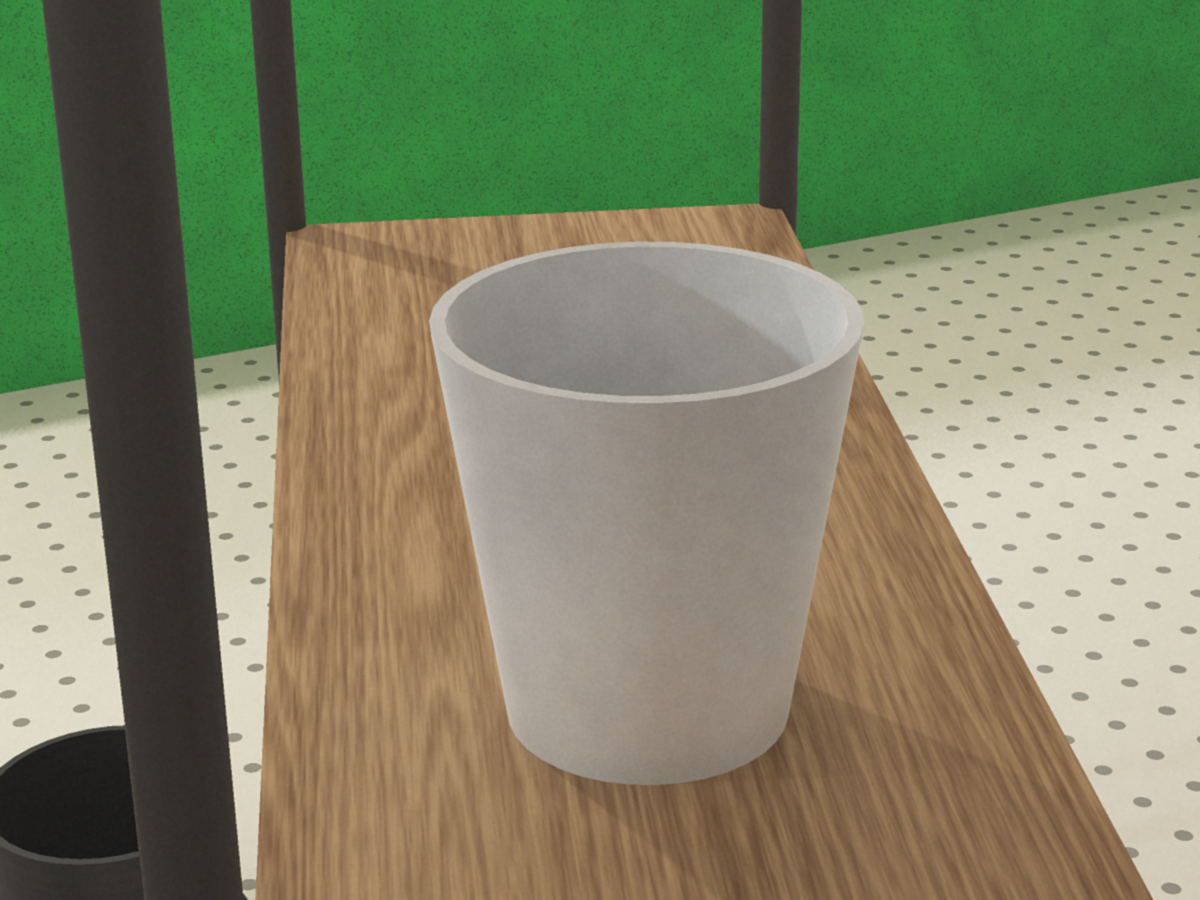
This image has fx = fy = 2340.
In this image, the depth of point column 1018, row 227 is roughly 158.4 centimetres.
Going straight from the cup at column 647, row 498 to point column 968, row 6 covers 117.8 centimetres.
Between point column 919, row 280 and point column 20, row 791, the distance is 80.8 centimetres.
